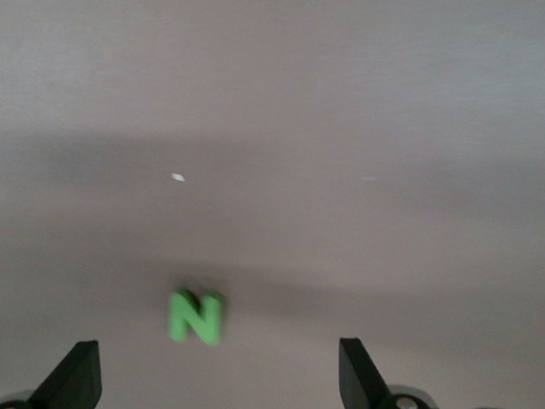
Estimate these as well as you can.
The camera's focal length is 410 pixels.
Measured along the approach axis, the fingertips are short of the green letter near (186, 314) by 3 in.
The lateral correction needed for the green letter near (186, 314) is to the left.
